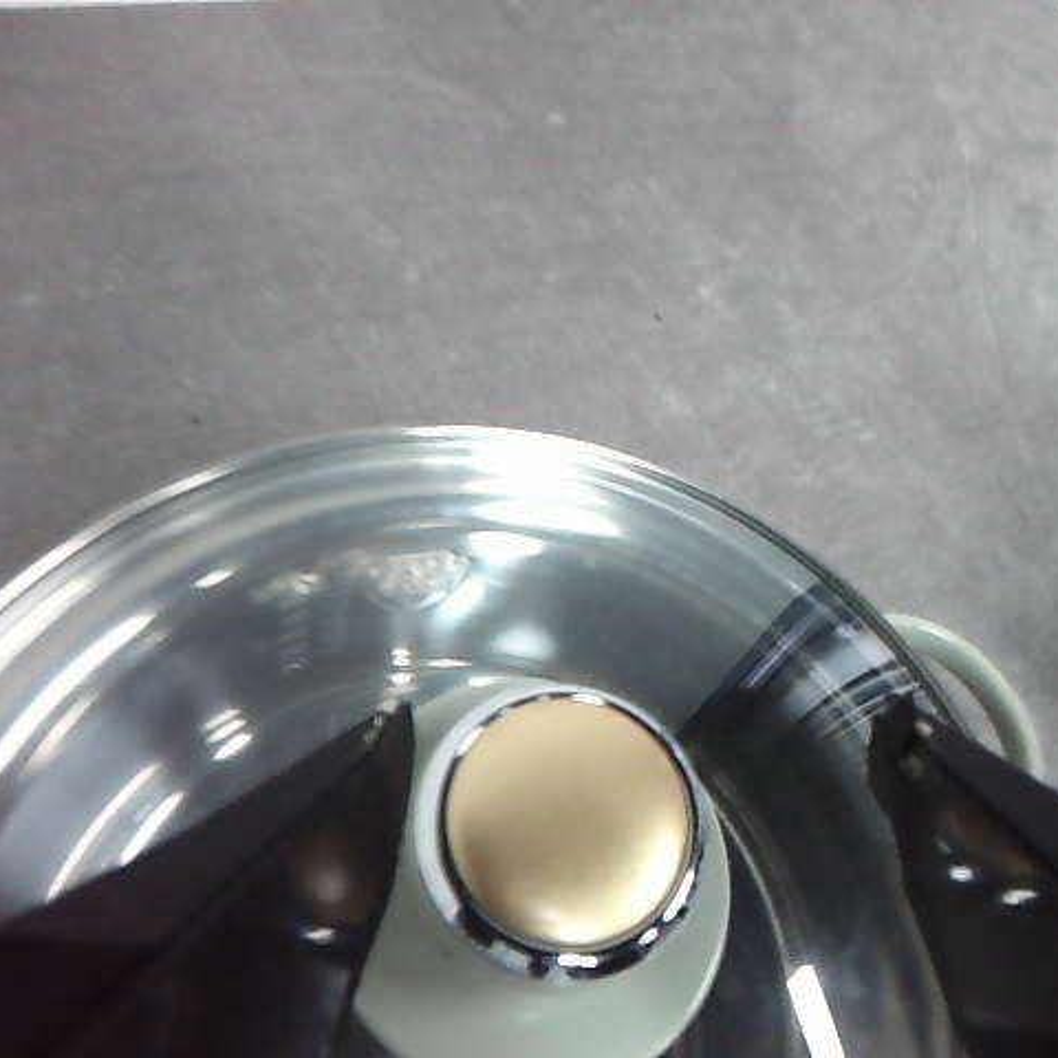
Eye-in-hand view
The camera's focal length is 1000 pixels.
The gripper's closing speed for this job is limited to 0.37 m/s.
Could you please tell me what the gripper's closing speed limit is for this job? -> The gripper's closing speed limit is 0.37 m/s.
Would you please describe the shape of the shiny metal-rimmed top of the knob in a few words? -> Round, like a disc
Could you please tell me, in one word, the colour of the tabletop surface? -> Grey
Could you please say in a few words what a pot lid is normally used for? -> Covering a pot while cooking
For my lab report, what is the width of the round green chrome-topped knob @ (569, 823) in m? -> Around 0.039 metres, I'd say.
